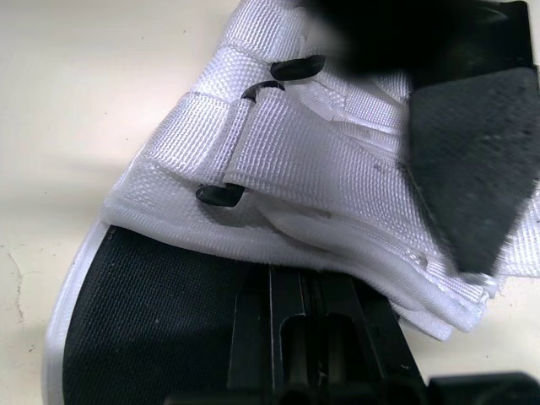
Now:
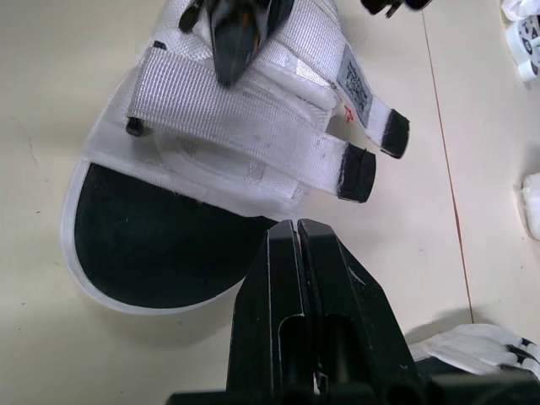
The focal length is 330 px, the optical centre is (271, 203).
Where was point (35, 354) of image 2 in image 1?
out of view
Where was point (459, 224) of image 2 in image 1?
out of view
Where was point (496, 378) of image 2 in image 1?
on the gripper
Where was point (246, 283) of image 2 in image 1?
on the gripper
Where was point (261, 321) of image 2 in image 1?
on the gripper
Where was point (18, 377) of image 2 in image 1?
out of view
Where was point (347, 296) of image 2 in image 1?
on the gripper
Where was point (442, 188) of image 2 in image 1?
out of view
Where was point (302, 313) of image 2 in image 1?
on the gripper
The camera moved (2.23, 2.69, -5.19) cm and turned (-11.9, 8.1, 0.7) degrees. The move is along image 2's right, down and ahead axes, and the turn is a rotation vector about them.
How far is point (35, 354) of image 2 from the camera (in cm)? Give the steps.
In image 1: out of view, so can't triangulate
Depth by eye ≈ 11.7 cm
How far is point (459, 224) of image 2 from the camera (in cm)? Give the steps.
In image 1: out of view, so can't triangulate
Depth by eye ≈ 28.6 cm
